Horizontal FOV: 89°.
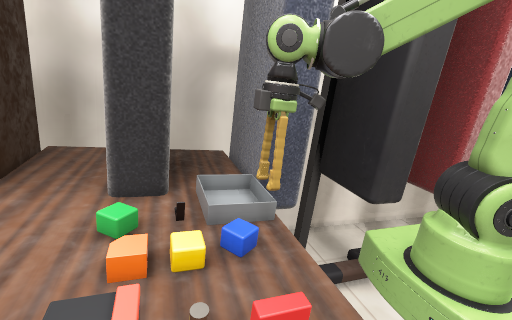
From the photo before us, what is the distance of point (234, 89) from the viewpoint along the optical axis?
5.340 ft

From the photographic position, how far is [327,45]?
40.9 centimetres

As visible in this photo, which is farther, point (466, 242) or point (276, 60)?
point (466, 242)

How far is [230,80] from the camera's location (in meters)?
1.602

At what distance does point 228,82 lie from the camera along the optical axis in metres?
1.602

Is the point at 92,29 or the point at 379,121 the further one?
the point at 92,29

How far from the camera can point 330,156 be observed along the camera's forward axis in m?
1.297

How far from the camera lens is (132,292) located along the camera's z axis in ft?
0.704

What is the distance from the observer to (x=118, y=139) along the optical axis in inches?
26.00

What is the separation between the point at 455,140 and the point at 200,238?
4.133 feet

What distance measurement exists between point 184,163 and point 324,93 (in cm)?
75.5

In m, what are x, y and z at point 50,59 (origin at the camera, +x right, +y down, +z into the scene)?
(-1.010, -0.494, 1.272)

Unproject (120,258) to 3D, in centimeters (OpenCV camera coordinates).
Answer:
(-21.9, 15.9, 41.8)

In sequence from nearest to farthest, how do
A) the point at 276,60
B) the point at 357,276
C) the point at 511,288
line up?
the point at 276,60
the point at 511,288
the point at 357,276

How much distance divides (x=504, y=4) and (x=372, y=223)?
1.864 m

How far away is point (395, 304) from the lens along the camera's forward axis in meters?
0.574

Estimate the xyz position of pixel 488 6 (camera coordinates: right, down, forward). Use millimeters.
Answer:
(967, -638, 1076)

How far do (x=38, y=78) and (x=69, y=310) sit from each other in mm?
1518

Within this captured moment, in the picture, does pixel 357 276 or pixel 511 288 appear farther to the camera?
pixel 357 276

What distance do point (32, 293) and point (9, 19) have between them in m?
0.810

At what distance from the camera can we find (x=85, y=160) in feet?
3.074

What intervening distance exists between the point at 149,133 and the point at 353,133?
2.800 feet

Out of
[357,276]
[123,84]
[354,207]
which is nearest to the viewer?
[123,84]
